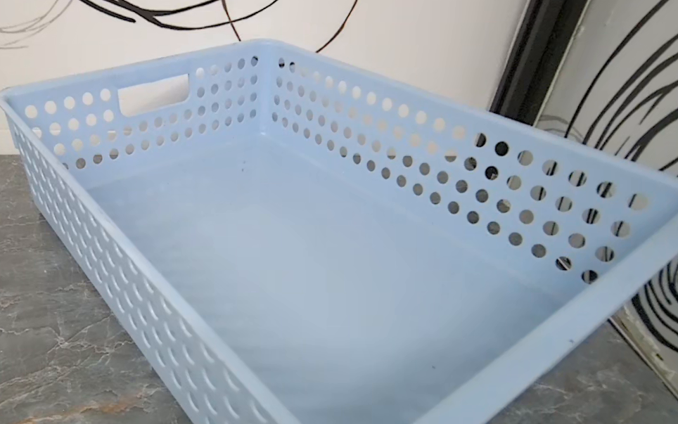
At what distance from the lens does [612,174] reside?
1.029 feet

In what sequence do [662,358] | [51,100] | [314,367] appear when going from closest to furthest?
1. [314,367]
2. [51,100]
3. [662,358]

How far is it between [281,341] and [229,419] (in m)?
0.103

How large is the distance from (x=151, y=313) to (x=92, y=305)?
0.096 m

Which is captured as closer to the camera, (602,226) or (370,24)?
(602,226)

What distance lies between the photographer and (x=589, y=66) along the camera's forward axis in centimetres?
47.3

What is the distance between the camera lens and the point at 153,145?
0.395 meters

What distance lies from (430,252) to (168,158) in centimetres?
22.9

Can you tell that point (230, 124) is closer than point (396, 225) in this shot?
No

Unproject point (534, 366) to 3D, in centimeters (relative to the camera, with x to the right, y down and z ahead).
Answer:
(5.8, 4.6, 16.6)

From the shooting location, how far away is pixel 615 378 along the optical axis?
295mm

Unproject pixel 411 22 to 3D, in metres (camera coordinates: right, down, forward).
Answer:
(0.056, -0.156, 0.493)

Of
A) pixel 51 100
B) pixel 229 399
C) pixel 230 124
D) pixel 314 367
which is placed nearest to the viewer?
pixel 229 399

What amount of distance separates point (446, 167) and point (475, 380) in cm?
23.2

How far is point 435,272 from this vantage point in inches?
13.65

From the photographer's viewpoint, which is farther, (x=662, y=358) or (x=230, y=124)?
(x=230, y=124)

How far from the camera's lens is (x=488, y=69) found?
1.733ft

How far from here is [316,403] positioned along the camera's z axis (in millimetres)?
235

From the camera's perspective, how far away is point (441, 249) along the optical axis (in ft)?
1.215

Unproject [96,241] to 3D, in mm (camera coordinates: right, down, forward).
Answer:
(-124, 13, 223)

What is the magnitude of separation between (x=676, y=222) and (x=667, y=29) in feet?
0.672

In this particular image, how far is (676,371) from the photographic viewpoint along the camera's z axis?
37.0cm
